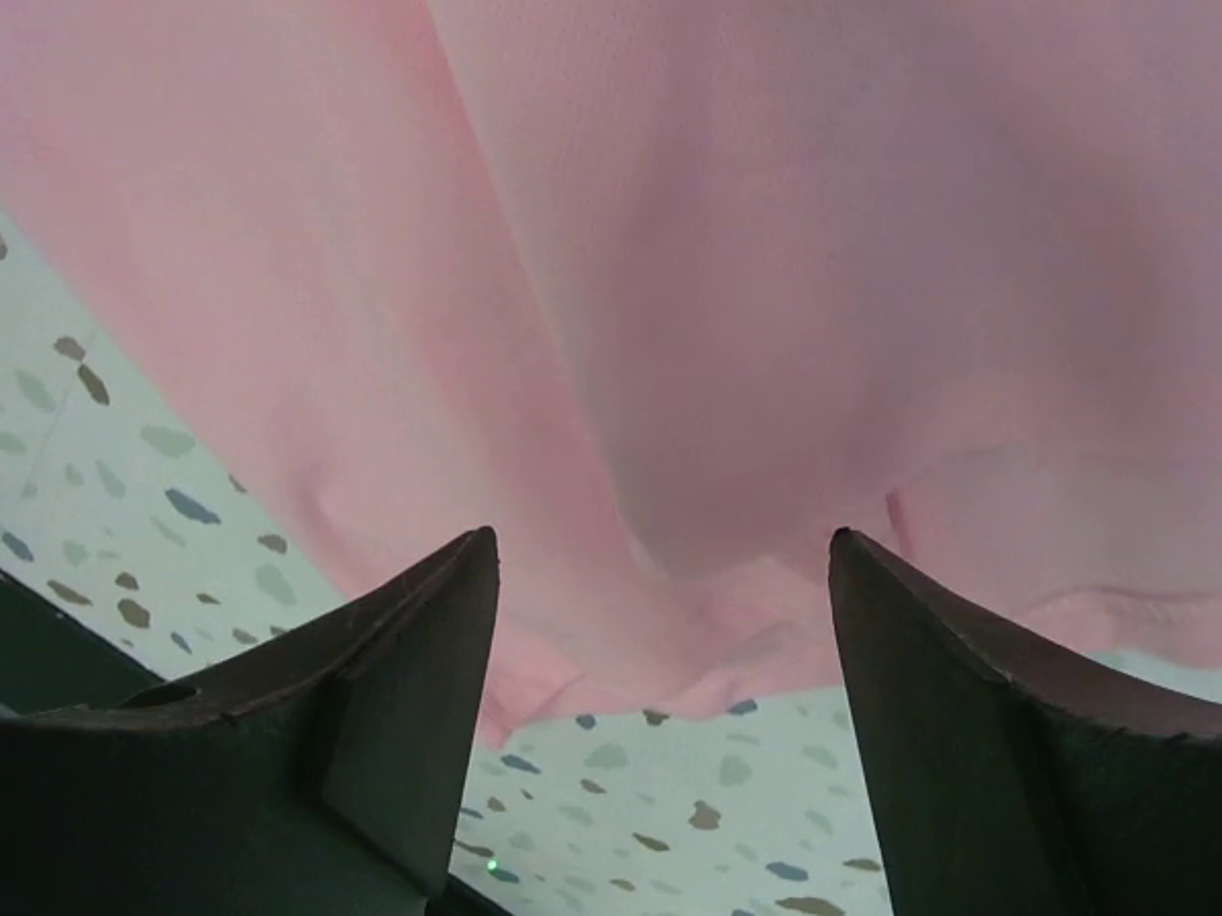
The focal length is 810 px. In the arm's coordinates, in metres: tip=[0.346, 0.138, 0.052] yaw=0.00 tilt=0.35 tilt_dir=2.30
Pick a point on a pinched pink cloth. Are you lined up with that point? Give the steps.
Pinched pink cloth: at (668, 266)
Going straight down, the gripper lands at: (709, 420)
Offset right in the picture ≈ -0.010 m
Offset up in the picture ≈ 0.037 m
Picture right, in the arm's axes = (cos(yaw), sin(yaw)) = (cos(0.00), sin(0.00)) = (1.000, 0.000)
Picture up, in the arm's axes = (-sin(yaw), cos(yaw)) = (0.000, 1.000)
Move = offset right * picture right + offset up * picture up = -0.010 * (1.000, 0.000) + 0.037 * (0.000, 1.000) = (-0.010, 0.037) m
Goal = tip + move = (0.346, 0.138) + (-0.010, 0.037) = (0.336, 0.175) m
Length of the move = sqrt((-0.010)^2 + 0.037^2) = 0.038 m
Lined up (within 0.02 m)? 0.038 >= 0.02, so no
